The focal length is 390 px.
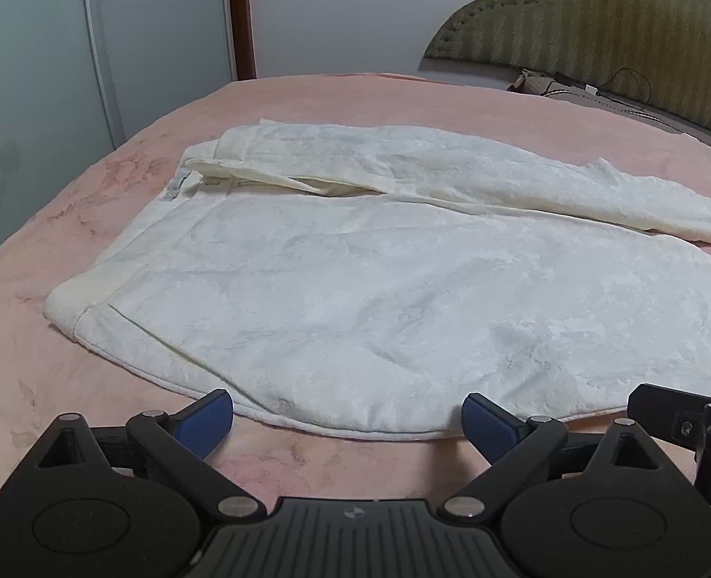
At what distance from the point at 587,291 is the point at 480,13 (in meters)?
1.426

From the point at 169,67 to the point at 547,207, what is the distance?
4.027ft

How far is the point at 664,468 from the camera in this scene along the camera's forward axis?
0.060 metres

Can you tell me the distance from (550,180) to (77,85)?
975 mm

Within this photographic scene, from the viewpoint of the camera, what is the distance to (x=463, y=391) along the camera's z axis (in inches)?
6.85

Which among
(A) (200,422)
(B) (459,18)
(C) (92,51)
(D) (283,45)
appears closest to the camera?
(A) (200,422)

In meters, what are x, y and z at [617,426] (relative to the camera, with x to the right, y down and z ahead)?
(0.072, 0.037, 0.083)

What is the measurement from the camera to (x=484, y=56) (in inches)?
48.78

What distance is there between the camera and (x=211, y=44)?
1.196 metres

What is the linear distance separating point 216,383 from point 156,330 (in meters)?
0.057

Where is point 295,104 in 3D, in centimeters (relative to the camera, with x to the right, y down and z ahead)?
(-9.5, -29.1, 55.1)

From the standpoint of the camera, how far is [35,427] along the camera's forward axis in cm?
14.6

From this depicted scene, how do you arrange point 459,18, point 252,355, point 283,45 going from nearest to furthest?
point 252,355, point 459,18, point 283,45

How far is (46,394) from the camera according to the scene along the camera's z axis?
16.3 cm

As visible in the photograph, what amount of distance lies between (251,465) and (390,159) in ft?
0.866

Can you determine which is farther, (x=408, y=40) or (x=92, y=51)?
(x=408, y=40)

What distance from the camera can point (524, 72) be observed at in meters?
1.201

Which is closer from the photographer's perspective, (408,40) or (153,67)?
(153,67)

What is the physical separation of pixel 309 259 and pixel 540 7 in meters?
1.514

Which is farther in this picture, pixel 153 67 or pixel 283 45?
pixel 283 45

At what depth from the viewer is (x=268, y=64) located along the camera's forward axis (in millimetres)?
1468

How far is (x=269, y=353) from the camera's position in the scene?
0.194 metres

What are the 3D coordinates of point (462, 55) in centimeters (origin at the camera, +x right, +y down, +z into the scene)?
(41.6, -91.8, 126.2)
